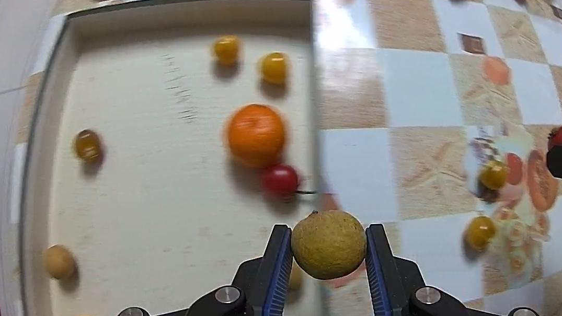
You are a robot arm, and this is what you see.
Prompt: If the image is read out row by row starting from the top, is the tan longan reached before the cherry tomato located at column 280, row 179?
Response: No.

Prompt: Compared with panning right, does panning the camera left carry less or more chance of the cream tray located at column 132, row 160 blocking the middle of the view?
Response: More.

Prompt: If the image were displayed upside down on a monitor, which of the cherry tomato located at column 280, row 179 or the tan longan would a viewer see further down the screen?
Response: The cherry tomato.

